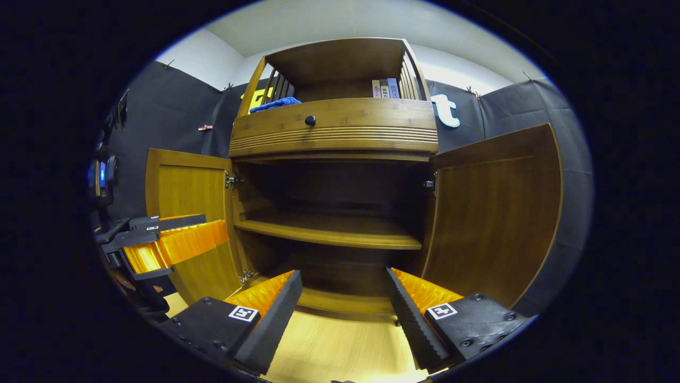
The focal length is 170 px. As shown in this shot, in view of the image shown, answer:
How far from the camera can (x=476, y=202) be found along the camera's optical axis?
18.2cm

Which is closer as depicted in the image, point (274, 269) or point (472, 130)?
point (274, 269)

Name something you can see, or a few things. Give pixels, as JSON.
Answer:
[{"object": "light wooden floor", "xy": [340, 346]}]

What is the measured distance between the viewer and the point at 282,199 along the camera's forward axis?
749mm

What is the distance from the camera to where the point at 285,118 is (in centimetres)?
37.7

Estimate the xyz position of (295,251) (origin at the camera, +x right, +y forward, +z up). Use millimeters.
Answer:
(-236, 807, -323)

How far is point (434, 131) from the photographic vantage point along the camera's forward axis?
1.016 feet

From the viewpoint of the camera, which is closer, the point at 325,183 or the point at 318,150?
the point at 318,150

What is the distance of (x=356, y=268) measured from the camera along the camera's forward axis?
699 mm

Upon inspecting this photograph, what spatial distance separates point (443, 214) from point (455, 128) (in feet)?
2.89

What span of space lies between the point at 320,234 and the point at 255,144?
0.33m

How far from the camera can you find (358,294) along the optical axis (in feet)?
1.67

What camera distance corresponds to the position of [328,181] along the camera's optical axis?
759mm

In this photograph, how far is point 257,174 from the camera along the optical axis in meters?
0.56

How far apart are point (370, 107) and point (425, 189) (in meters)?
0.26

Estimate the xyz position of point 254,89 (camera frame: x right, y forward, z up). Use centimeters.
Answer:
(-32.2, 45.0, 44.6)

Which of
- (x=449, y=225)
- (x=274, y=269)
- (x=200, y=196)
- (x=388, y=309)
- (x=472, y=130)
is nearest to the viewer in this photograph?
(x=449, y=225)

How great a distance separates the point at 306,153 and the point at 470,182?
0.34m
